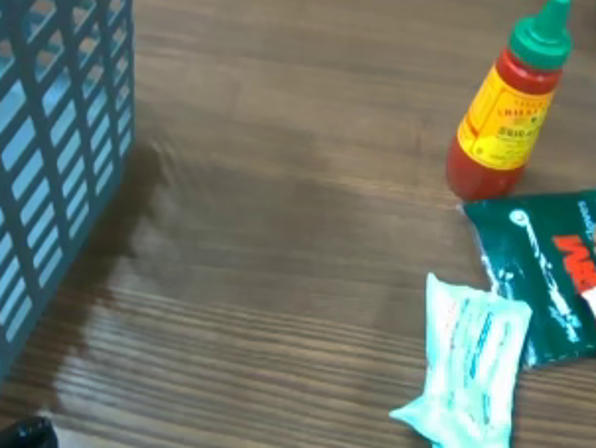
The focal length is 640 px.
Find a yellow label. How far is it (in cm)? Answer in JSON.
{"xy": [502, 123], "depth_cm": 46.2}
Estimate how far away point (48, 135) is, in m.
0.317
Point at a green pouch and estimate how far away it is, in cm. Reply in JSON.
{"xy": [520, 222], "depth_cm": 50.6}
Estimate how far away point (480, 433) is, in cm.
38.9
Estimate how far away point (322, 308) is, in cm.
44.9
